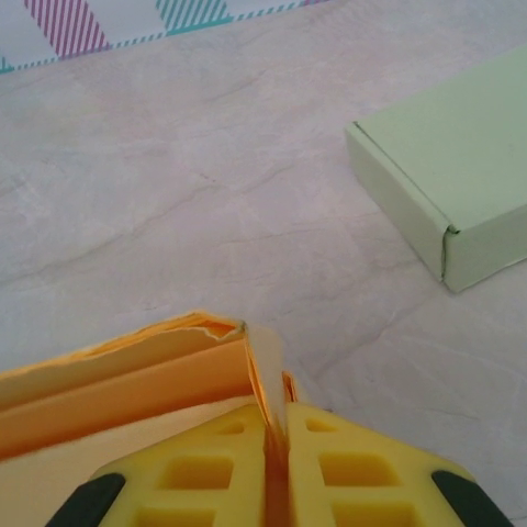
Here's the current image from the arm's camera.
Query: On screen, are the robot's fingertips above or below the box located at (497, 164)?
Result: Below
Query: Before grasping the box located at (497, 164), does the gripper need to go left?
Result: No
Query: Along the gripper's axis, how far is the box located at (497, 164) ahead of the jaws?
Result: Approximately 0.13 metres
